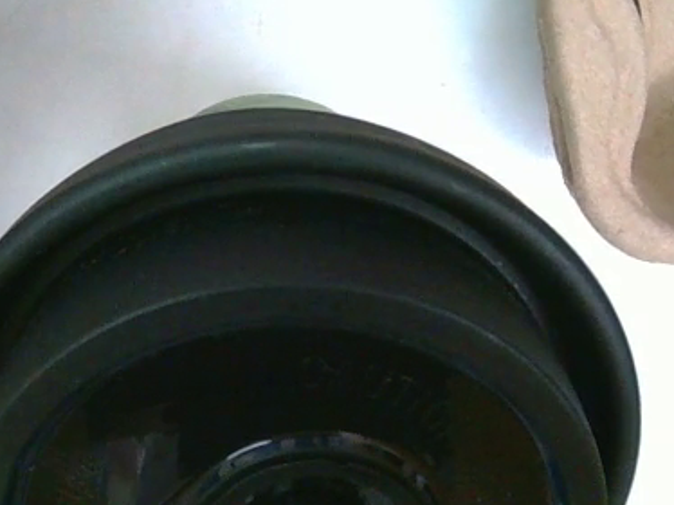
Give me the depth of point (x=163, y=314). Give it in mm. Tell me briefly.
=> About 61 millimeters.
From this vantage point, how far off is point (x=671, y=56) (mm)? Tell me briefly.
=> Roughly 191 millimeters.
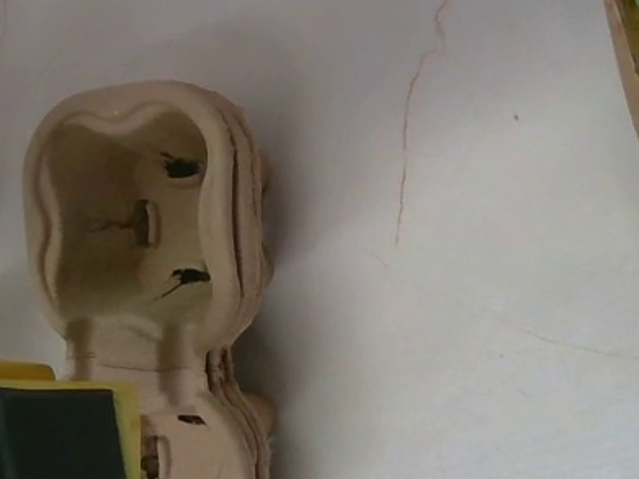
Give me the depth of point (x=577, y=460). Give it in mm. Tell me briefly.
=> About 227 millimeters.
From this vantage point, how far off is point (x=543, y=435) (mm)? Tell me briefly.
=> Roughly 232 millimeters.
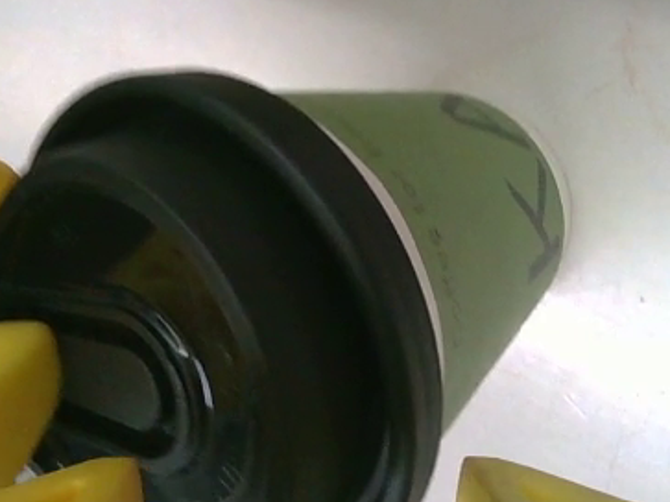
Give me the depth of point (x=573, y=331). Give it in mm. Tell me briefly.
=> About 195 millimeters.
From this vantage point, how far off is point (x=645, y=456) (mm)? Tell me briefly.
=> Roughly 192 millimeters.
